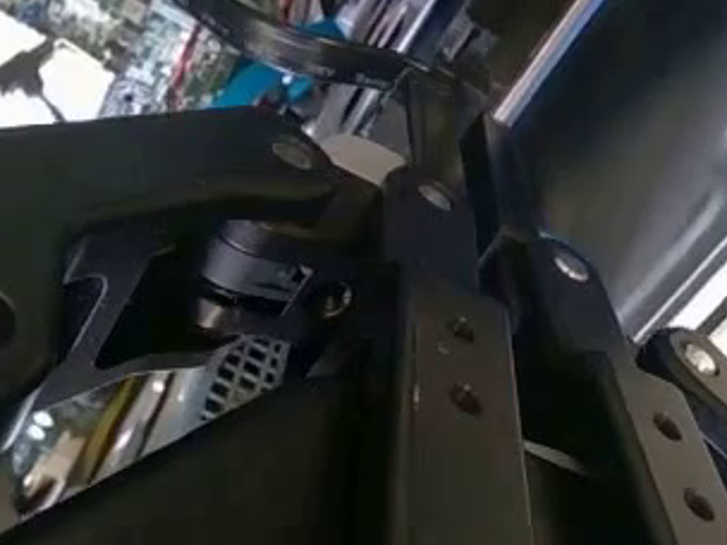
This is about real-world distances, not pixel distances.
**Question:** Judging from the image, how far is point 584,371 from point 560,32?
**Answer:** roughly 8.0 cm

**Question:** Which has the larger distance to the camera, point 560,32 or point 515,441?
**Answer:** My answer is point 560,32.

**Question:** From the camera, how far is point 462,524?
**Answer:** Looks like 7.4 cm.

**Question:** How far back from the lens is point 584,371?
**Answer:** It's 10.3 cm away.

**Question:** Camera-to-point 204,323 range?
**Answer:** Maybe 11.0 cm.

